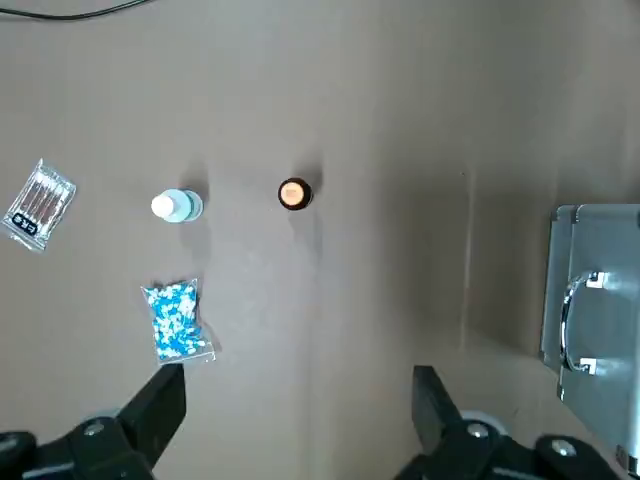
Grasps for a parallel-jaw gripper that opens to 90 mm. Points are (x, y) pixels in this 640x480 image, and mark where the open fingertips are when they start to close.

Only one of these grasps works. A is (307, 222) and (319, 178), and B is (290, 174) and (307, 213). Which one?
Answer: B

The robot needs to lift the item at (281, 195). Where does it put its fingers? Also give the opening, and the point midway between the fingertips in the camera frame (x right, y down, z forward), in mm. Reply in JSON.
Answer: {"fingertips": [[289, 216], [303, 173]], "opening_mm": 61, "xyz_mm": [-34, -69, 526]}

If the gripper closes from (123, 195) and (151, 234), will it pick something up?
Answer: No

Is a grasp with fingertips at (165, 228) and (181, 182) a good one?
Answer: Yes

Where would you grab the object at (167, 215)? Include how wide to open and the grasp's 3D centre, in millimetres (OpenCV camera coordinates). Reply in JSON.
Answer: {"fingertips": [[175, 182], [177, 229]], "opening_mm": 65, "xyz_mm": [-200, -55, 535]}

